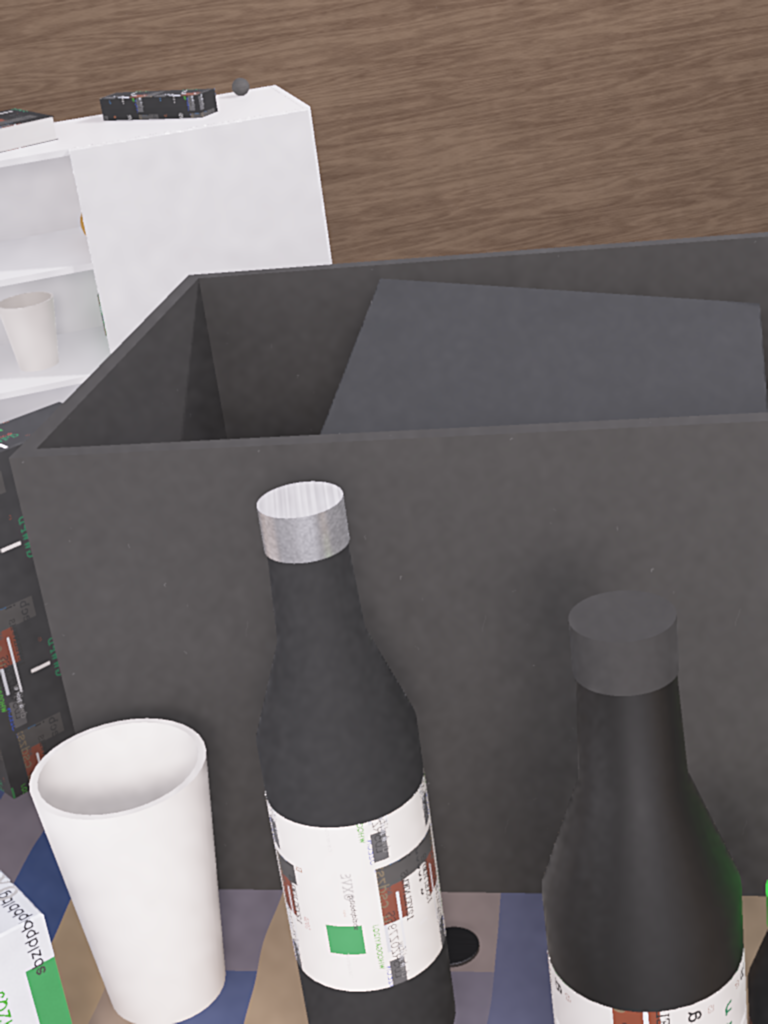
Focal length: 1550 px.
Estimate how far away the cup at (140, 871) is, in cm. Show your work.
Physical span: about 6.0 cm
Edges: (64, 879), (215, 865)
Span in the image = sqrt((215 - 64)^2 + (879 - 865)^2) = 152 px
Depth = focal length * physical span / span in the image = 1550 * 6.0 / 152 = 61.2 cm
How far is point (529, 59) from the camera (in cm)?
406.4
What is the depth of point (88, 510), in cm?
64.4
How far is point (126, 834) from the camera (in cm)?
59.1
